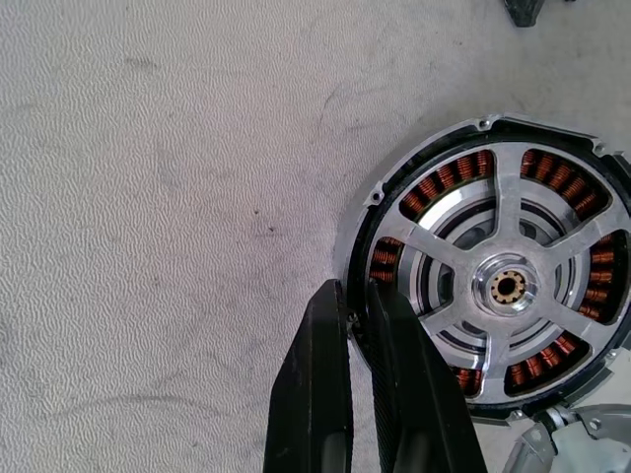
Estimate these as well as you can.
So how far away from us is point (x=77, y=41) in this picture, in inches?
Maybe 4.4 inches.
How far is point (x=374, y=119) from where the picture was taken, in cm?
Close to 13.5 centimetres.
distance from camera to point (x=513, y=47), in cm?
Point (x=513, y=47) sits about 15.0 centimetres away.
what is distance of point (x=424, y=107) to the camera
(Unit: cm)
Its depth is about 14.0 centimetres.
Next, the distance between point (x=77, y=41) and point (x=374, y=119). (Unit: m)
My estimate is 0.094 metres.
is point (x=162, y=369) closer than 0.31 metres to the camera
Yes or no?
Yes
